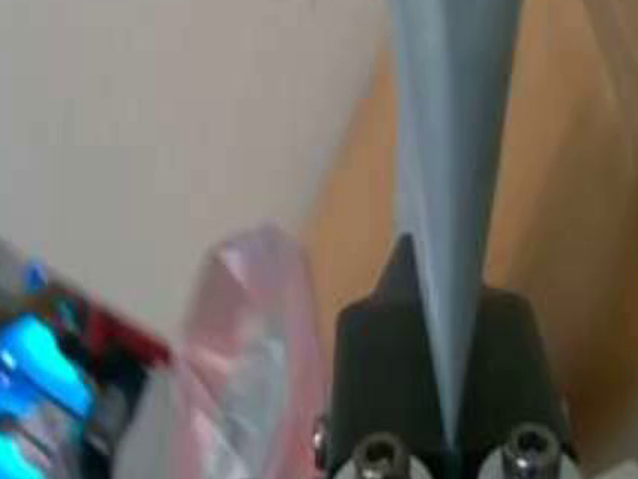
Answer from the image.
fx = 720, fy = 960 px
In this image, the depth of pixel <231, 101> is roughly 53.8 cm.
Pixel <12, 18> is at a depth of 53.4 cm.
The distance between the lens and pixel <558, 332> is 14.8 cm.
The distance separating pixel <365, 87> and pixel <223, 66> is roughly 10.3 cm.
